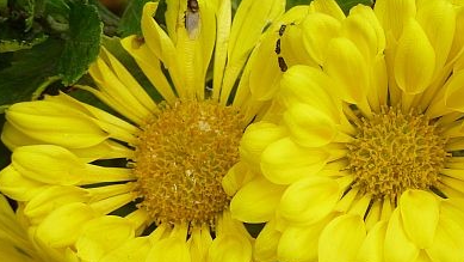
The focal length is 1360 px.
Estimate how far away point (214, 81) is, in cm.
22.0
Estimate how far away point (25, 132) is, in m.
0.210
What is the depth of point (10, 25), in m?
0.214
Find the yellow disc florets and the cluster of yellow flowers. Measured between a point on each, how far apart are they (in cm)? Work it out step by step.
Yellow disc florets: at (187, 162), depth ≈ 21.7 cm
Cluster of yellow flowers: at (336, 178), depth ≈ 21.0 cm
Gap in the image plane ≈ 2.4 cm
Depth gap = 21.7 − 21.0 = 0.7 cm
Straight-line distance = √(gap in the image plane² + depth gap²) = √(2.4² + 0.7²) = 2.5 cm
